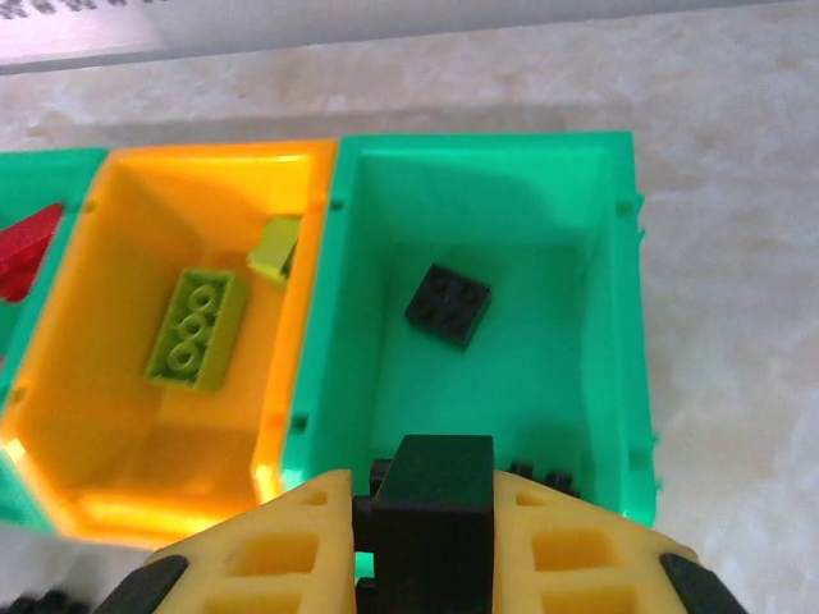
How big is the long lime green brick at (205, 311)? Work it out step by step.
Actual size ≈ 6.3 cm
Opposite edges: (181, 385), (219, 271)
Size in pixels = √((219 − 181)² + (385 − 271)²) = 120 px
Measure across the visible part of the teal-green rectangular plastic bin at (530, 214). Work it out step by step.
Actual size ≈ 11.8 cm
Opposite edges: (314, 295), (641, 329)
Size in pixels = √((641 − 314)² + (329 − 295)²) = 329 px
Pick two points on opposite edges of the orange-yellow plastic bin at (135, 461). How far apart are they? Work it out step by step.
Actual size ≈ 18.1 cm
Opposite edges: (126, 542), (191, 146)
Size in pixels = √((191 − 126)² + (542 − 146)²) = 401 px
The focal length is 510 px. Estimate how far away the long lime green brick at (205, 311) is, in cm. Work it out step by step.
Distance = focal length × actual size ÷ size in pixels = 510 × 6.3 ÷ 120 = 26.8 cm
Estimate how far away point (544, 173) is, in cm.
21.0
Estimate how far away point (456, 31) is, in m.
0.344
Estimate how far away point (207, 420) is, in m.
0.266
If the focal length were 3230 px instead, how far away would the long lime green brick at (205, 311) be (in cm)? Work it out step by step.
Distance = focal length × actual size ÷ size in pixels = 3230 × 6.3 ÷ 120 = 169.6 cm
